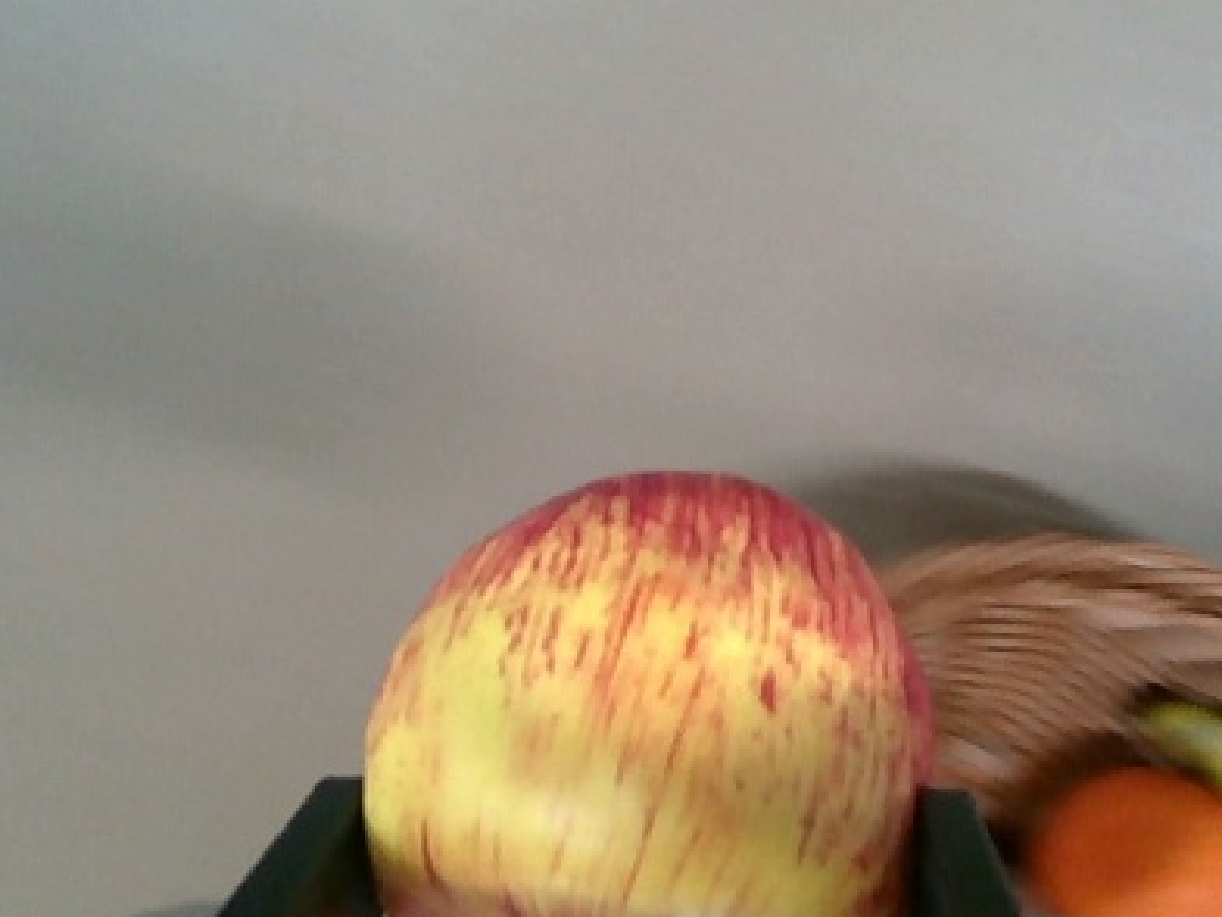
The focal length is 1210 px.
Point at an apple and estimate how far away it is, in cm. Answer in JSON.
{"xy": [653, 728], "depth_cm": 12.2}
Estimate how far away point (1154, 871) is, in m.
0.339
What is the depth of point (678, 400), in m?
0.381
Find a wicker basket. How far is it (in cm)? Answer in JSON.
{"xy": [1045, 634], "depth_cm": 36.5}
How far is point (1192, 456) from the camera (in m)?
0.383
